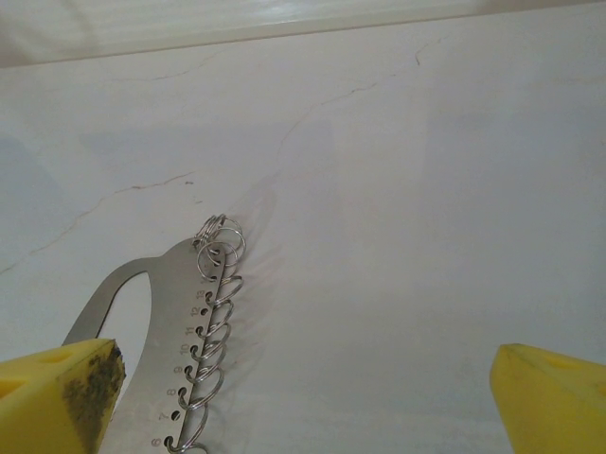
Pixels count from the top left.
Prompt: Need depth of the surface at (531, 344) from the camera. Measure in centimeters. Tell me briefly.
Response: Close to 16.1 cm.

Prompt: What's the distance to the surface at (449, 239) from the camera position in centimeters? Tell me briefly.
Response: About 20.3 cm.

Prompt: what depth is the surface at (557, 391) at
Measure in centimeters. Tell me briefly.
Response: Its depth is about 7.1 cm.

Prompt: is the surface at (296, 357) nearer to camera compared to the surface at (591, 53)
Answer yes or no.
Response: Yes.

